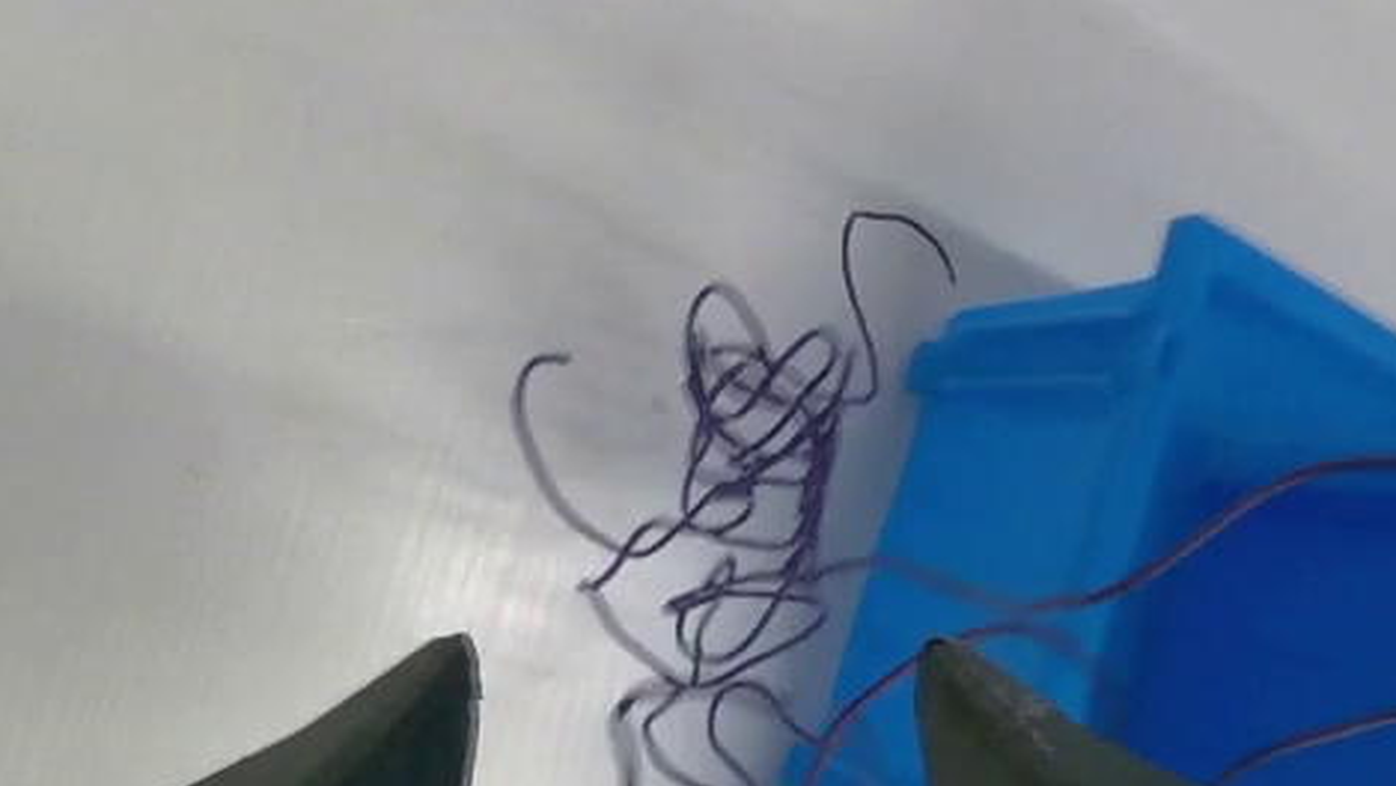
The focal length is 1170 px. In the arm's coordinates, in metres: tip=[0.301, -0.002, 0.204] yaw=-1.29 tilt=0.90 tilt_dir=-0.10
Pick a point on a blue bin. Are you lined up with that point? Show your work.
Blue bin: pixel (1093, 421)
Where the gripper would land, going straight down: (404, 543)
Error right in the picture ~ 0.157 m
Error up in the picture ~ 0.034 m
Picture right, in the arm's axes = (cos(yaw), sin(yaw)) = (cos(-1.29), sin(-1.29)) = (0.277, -0.961)
Picture up, in the arm's axes = (-sin(yaw), cos(yaw)) = (0.961, 0.277)
Move = error right * picture right + error up * picture up = 0.157 * (0.277, -0.961) + 0.034 * (0.961, 0.277) = (0.076, -0.141) m
New position = tip + move = (0.301, -0.002) + (0.076, -0.141) = (0.377, -0.143) m
Distance to move = sqrt(0.076**2 + (-0.141)**2) = 0.160 m
Lined up (within 0.02 m)? 0.160 >= 0.02, so no
